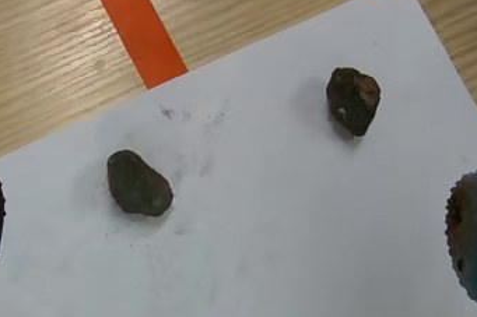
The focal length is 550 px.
**What's the dark brown mineral at (141,192)'s width? Roughly is fine.**
2 centimetres

**Depth reading at the dark brown mineral at (141,192)? Roughly is fine.**
21 centimetres

**How long is the dark brown mineral at (141,192), measured along its longest visible side? Roughly is fine.**
3 centimetres

